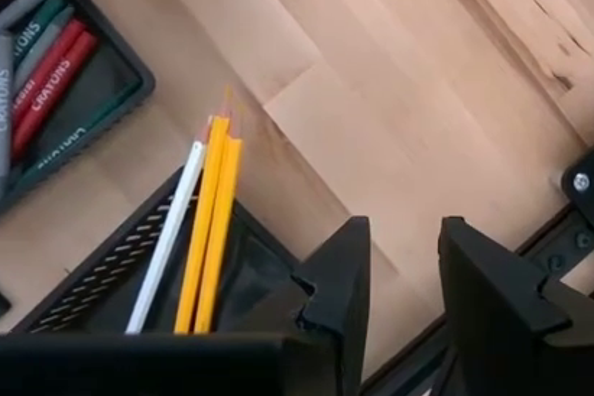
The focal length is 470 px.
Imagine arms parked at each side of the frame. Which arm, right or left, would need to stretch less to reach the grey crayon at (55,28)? Left.
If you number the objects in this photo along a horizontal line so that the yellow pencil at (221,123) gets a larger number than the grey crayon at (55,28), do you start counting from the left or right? Left.
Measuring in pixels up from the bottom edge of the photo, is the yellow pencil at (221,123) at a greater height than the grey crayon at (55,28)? No.
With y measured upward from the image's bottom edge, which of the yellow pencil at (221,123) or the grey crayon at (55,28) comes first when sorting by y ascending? The yellow pencil.
